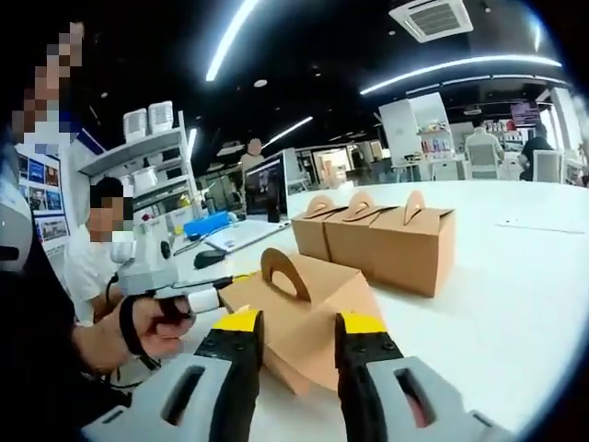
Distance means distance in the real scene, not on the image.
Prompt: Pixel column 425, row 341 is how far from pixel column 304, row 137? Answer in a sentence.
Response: The distance from pixel column 304, row 137 to pixel column 425, row 341 is 574 centimetres.

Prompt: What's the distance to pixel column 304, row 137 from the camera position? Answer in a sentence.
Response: Pixel column 304, row 137 appears at a camera distance of 526 centimetres.

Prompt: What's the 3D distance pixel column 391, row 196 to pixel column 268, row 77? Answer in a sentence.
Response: The straight-line distance between pixel column 391, row 196 and pixel column 268, row 77 is 295 centimetres.

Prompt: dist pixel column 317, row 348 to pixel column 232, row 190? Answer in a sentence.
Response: The real-world distance between pixel column 317, row 348 and pixel column 232, row 190 is approximately 578 centimetres.

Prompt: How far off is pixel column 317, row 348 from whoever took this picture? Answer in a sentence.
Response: Pixel column 317, row 348 lies at roughly 10 centimetres from the camera.

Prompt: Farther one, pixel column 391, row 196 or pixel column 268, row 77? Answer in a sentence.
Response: In this photo, of pixel column 391, row 196 and pixel column 268, row 77, the more distant one is pixel column 268, row 77.

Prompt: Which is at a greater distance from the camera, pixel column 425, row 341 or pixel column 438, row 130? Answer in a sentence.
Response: Checking pixel column 425, row 341 against pixel column 438, row 130, the farther from the camera turns out to be pixel column 438, row 130.

